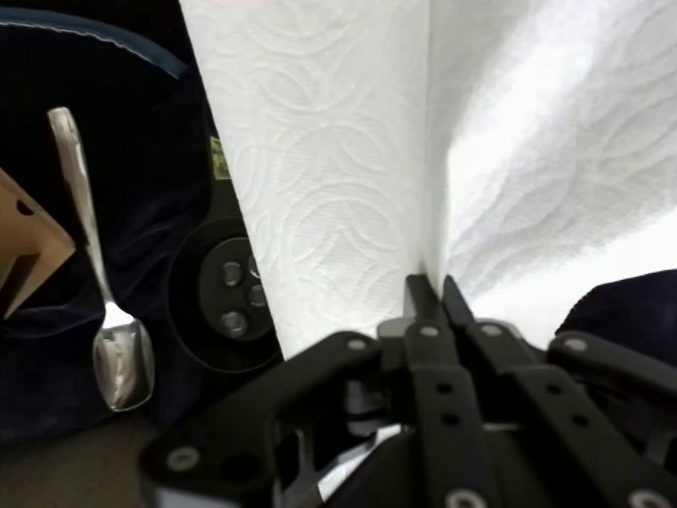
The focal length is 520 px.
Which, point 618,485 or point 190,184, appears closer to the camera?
point 618,485

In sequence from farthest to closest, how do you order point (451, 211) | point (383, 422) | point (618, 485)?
point (451, 211) → point (383, 422) → point (618, 485)

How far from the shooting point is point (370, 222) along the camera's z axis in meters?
0.178

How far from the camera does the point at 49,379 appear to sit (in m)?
0.351

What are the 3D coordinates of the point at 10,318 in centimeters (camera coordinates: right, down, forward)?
(-21.2, 4.2, 33.1)

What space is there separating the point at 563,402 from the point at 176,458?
6.8 cm

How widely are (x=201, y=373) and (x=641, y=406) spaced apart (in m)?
0.272

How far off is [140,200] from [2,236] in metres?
0.087

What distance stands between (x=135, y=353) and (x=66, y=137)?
0.505 feet

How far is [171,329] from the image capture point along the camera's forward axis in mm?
334

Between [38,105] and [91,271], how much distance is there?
132mm

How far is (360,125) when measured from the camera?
0.170 meters

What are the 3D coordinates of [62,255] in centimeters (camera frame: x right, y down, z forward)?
(-17.9, 0.1, 33.4)

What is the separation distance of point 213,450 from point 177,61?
364mm

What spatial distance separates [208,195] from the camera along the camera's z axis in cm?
33.3

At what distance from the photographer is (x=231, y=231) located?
1.072ft

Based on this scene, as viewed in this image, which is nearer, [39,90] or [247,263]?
[247,263]

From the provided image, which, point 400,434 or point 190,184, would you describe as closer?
point 400,434

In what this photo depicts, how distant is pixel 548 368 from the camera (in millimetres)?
105

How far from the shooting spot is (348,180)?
6.88 inches

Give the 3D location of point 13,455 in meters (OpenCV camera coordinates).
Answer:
(-0.232, 0.144, 0.367)

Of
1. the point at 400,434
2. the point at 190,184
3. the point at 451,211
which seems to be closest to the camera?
the point at 400,434

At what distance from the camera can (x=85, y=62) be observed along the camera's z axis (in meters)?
0.377
